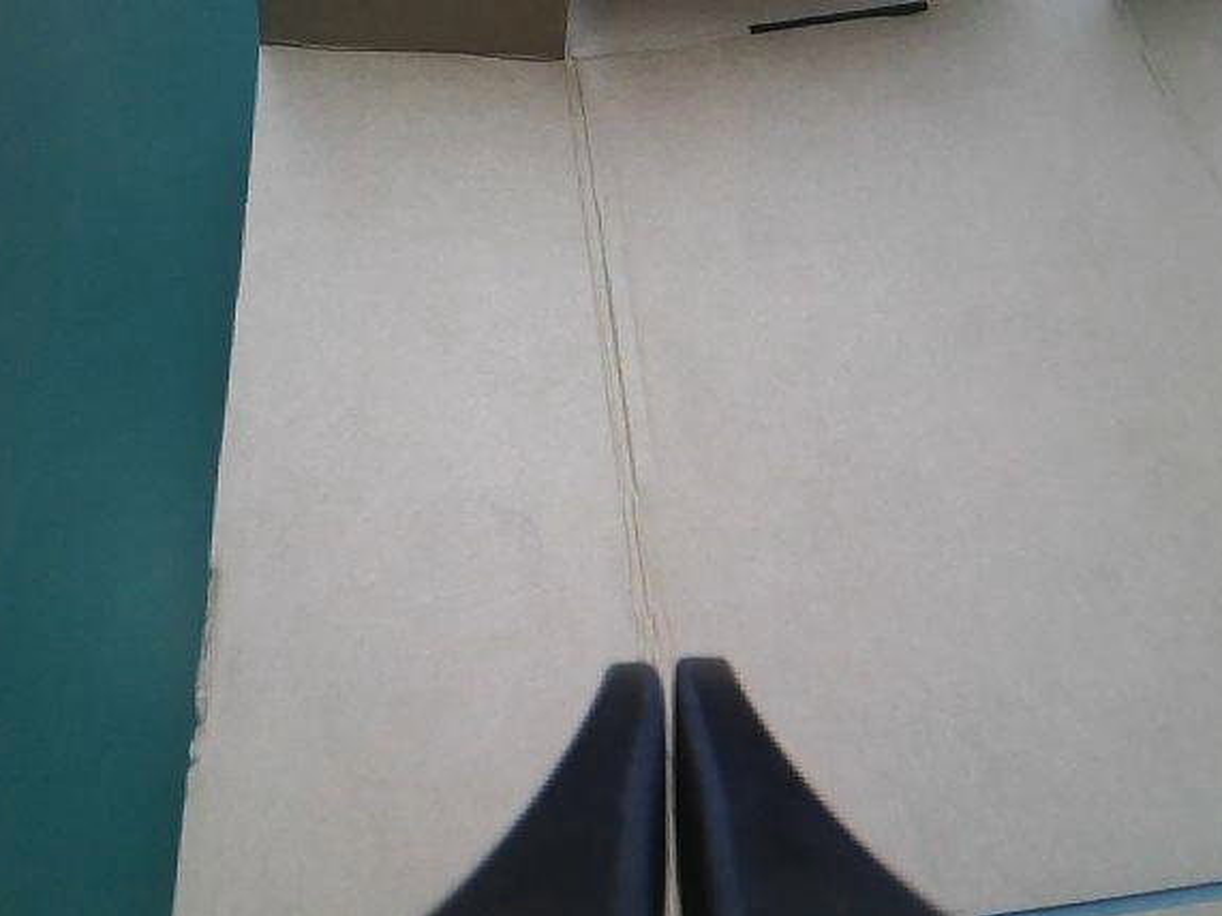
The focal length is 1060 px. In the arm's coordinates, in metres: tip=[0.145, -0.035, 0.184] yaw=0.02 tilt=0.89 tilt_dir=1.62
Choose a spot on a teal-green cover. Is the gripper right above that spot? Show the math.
Teal-green cover: at (116, 101)
Going straight down, the gripper lands at: (697, 897)
Offset right in the picture ≈ -0.177 m
Offset up in the picture ≈ 0.249 m
Picture right, in the arm's axes = (cos(yaw), sin(yaw)) = (cos(0.02), sin(0.02)) = (1.000, 0.020)
Picture up, in the arm's axes = (-sin(yaw), cos(yaw)) = (-0.020, 1.000)
Move = offset right × picture right + offset up × picture up = -0.177 × (1.000, 0.020) + 0.249 × (-0.020, 1.000) = (-0.182, 0.245) m
New position = tip + move = (0.145, -0.035) + (-0.182, 0.245) = (-0.037, 0.210) m
Distance to move = √((-0.182)² + 0.245²) = 0.305 m
Lined up (within 0.02 m)? 0.305 ≥ 0.02, so no
